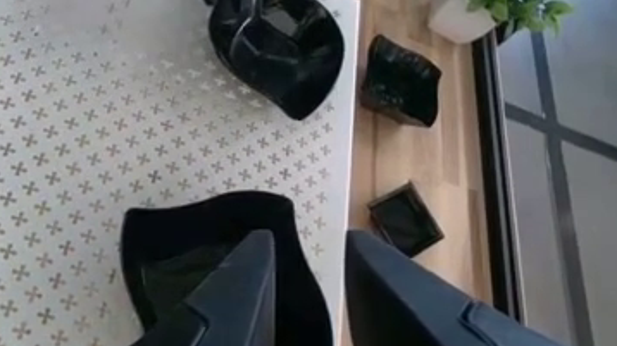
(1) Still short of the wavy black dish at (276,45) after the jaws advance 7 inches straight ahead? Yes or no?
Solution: yes
